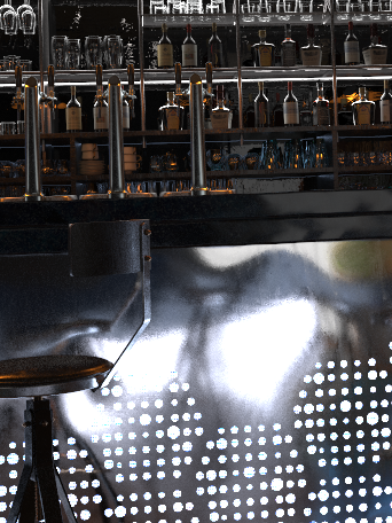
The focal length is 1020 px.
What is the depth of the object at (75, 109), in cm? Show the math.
Edges: (74, 86), (74, 131)
Actual span ~ 26.7 cm
Apparent span = 131 - 86 = 45 px
Depth = focal length * actual span / apparent span = 1020 * 26.7 / 45 = 605.2 cm
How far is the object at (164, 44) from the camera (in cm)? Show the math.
Edges: (164, 24), (164, 69)
Actual span ~ 26.8 cm
Apparent span = 69 - 24 = 45 px
Depth = focal length * actual span / apparent span = 1020 * 26.8 / 45 = 607.5 cm
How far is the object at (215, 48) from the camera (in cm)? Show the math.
Edges: (213, 22), (217, 69)
Actual span ~ 27.9 cm
Apparent span = sqrt((217 - 213)**2 + (69 - 22)**2) = 47 px
Depth = focal length * actual span / apparent span = 1020 * 27.9 / 47 = 605.5 cm
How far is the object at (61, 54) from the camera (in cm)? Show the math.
Edges: (57, 35), (60, 70)
Actual span ~ 20.6 cm
Apparent span = sqrt((60 - 57)**2 + (70 - 35)**2) = 35 px
Depth = focal length * actual span / apparent span = 1020 * 20.6 / 35 = 600.3 cm
